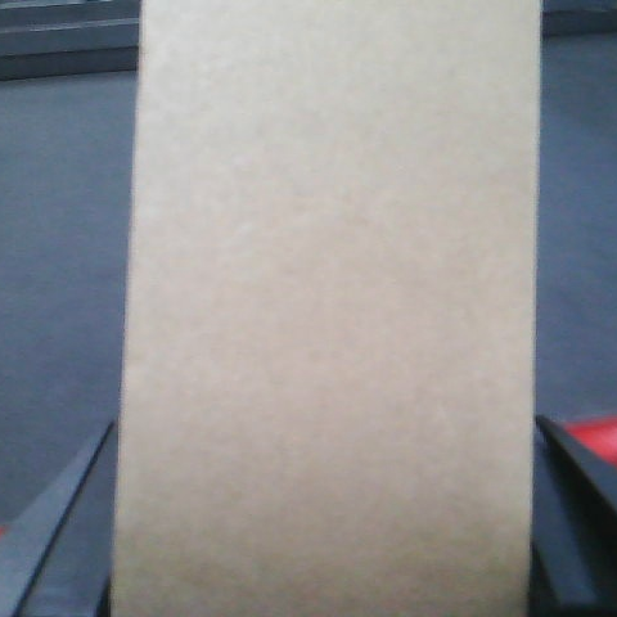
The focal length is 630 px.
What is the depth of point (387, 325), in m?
0.082
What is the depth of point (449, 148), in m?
0.083
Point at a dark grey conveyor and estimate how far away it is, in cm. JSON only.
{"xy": [19, 257], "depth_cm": 68.9}
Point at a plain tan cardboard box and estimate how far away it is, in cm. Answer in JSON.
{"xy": [327, 296], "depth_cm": 8.2}
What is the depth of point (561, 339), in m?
0.586
